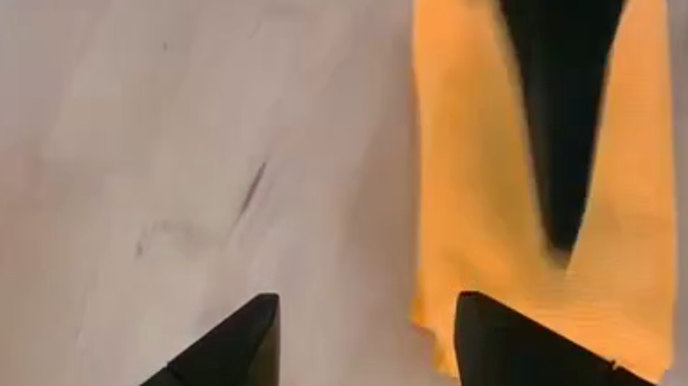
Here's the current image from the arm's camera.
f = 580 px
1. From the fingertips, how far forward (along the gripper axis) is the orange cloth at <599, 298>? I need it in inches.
3.4
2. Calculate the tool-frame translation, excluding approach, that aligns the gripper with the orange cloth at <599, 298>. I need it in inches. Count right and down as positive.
(+3.6, +1.5)
